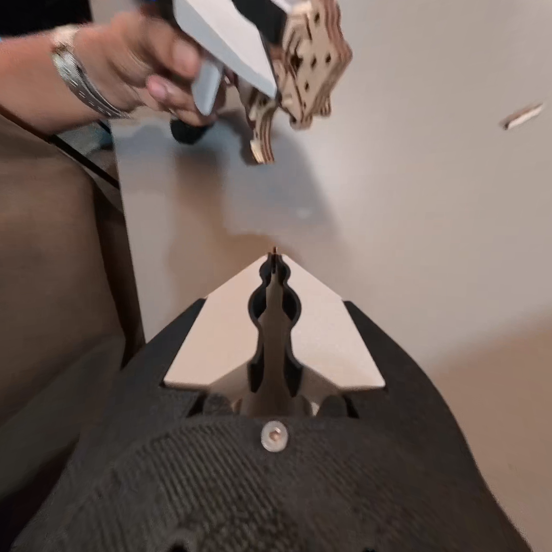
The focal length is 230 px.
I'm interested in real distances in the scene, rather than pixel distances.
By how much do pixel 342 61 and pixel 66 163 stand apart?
27.2 centimetres

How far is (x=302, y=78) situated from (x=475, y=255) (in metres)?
0.133

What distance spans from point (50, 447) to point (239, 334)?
16.7cm

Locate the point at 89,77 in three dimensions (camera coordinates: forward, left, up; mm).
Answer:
(205, 165, 175)

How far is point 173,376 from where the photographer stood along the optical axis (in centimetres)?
6.6

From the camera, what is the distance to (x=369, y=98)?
0.634 ft

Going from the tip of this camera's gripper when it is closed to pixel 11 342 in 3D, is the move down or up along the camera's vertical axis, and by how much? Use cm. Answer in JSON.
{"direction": "down", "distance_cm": 5.2}

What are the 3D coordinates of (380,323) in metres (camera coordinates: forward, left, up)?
(0.137, -0.062, -0.028)

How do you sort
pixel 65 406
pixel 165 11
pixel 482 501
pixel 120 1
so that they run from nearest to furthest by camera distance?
pixel 482 501 → pixel 165 11 → pixel 65 406 → pixel 120 1

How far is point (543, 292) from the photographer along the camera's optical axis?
0.392 ft

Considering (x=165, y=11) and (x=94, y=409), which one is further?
(x=94, y=409)

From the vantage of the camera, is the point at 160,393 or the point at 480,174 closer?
the point at 160,393

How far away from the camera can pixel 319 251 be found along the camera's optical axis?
0.531 ft

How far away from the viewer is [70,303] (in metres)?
0.160

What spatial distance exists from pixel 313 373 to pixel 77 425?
0.589 ft

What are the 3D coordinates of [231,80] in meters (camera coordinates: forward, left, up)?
(0.186, 0.036, 0.158)

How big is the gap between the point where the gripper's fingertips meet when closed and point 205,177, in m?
0.121

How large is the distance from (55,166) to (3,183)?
5.5 centimetres

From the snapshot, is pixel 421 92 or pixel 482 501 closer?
pixel 482 501

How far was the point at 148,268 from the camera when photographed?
0.200m

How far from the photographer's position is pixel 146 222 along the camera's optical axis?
0.220m

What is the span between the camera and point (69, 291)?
163 mm

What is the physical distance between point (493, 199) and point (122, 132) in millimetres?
373

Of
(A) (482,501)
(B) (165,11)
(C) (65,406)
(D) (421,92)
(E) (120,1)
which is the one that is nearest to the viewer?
(A) (482,501)

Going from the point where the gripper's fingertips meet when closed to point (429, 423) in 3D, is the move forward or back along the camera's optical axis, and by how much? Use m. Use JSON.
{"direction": "back", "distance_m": 0.097}

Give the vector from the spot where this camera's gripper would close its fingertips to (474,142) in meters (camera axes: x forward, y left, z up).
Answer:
(0.003, -0.133, 0.075)

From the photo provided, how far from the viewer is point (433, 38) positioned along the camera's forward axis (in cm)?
19.4
